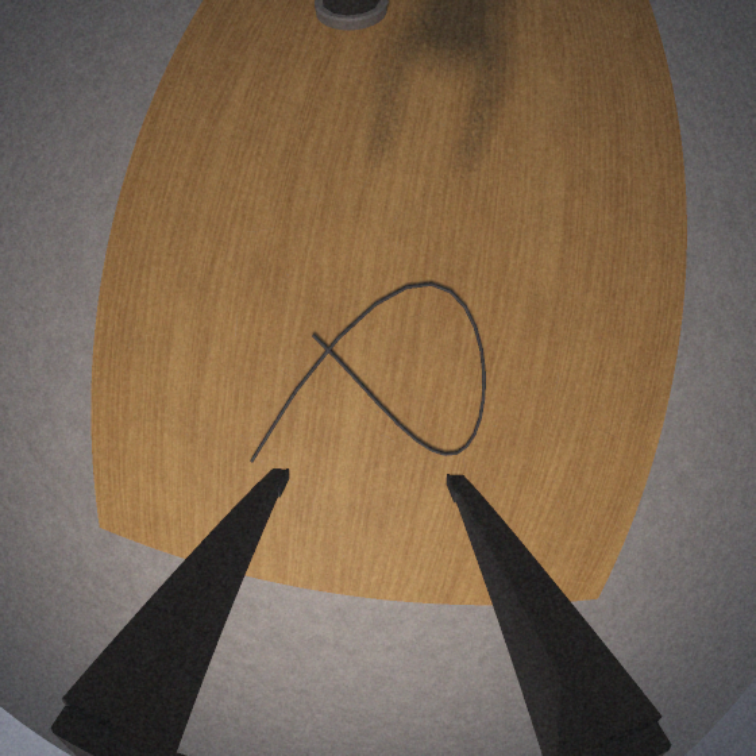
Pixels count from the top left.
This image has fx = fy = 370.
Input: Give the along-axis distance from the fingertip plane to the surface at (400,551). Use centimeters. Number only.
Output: 21.7
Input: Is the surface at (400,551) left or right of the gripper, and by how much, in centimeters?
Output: 3.2 right
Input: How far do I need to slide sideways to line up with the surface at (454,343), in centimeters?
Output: 8.2 right
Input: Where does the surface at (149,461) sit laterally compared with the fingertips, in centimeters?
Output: 25.8 left
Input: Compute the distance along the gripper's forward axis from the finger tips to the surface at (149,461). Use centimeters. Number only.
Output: 21.8
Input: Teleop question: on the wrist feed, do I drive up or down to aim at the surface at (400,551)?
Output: down
